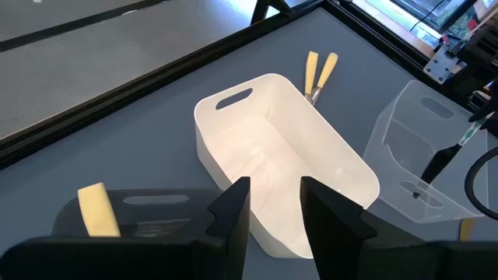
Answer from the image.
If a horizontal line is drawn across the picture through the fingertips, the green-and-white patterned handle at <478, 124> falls above it.
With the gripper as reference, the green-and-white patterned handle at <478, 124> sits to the right.
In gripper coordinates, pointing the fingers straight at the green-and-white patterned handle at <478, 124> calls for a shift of 301mm to the right and 37mm down.
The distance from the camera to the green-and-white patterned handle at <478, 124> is 342mm.
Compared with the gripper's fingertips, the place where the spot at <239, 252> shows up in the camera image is lower.
